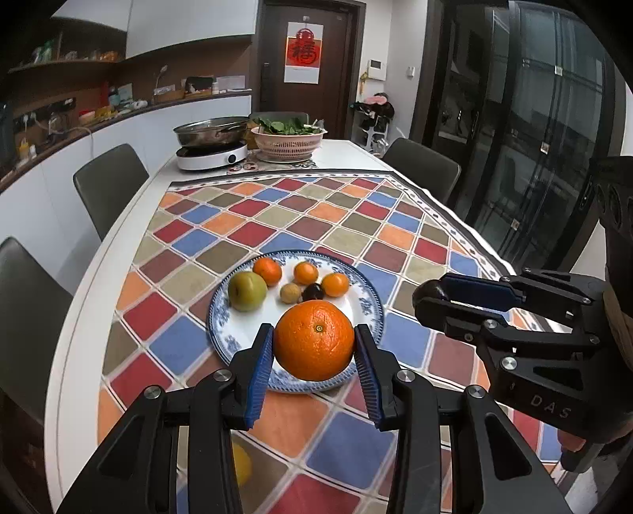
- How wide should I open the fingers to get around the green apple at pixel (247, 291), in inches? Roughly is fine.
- roughly 2 in
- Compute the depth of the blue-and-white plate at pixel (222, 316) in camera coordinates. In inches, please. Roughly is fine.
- roughly 11 in
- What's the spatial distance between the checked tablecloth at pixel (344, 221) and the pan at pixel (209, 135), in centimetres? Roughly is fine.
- roughly 48 cm
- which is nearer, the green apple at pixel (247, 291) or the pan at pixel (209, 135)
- the green apple
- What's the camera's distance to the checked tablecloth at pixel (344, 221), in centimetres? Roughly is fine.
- roughly 48 cm
